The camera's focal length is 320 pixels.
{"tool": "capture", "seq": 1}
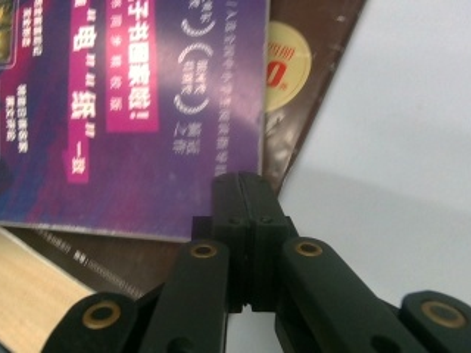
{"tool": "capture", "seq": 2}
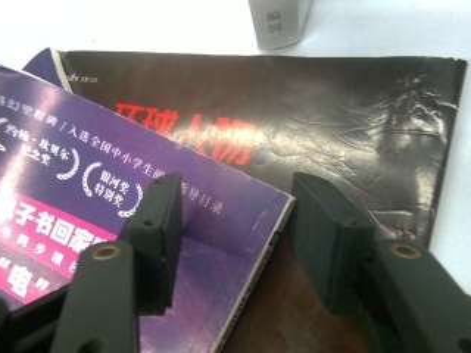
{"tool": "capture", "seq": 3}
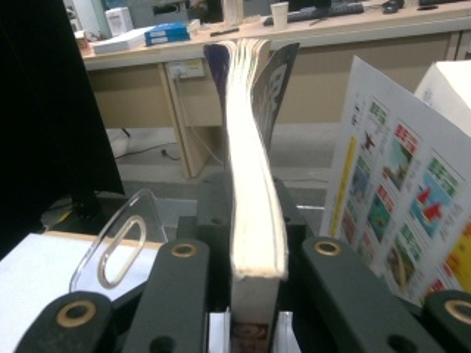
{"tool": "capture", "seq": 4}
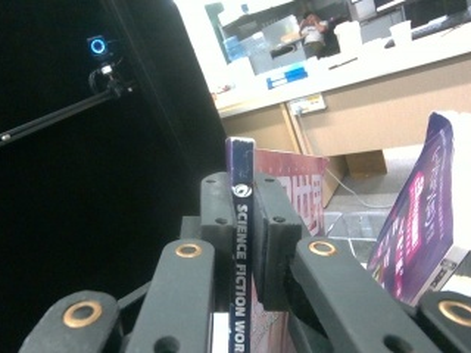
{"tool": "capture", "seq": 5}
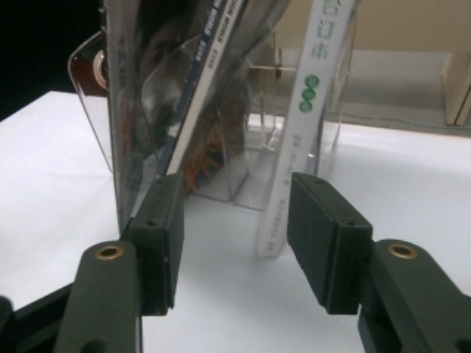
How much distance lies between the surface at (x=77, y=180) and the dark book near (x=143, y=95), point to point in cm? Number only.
19.7
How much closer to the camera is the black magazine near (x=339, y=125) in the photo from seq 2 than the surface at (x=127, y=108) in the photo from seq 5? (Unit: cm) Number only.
11.4
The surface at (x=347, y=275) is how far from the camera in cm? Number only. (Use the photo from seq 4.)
6.4
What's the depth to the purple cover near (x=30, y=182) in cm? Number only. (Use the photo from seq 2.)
12.6
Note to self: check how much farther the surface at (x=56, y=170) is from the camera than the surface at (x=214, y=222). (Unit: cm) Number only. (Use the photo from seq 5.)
9.1
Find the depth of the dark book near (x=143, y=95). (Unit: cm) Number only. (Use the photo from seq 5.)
24.6
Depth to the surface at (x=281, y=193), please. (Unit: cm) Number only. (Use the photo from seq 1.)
12.1
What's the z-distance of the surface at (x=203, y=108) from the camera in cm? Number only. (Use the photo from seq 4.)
148.0
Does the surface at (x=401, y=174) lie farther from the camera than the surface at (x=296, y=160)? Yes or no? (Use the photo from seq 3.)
No
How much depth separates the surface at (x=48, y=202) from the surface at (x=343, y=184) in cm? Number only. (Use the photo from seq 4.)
75.2
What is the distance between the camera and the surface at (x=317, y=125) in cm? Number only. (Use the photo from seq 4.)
162.1
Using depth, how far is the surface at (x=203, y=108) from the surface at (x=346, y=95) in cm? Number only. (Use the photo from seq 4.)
64.3
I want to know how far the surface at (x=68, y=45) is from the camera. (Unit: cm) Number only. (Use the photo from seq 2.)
19.6
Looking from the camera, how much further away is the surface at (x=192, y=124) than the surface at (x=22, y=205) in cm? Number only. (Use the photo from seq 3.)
27.6
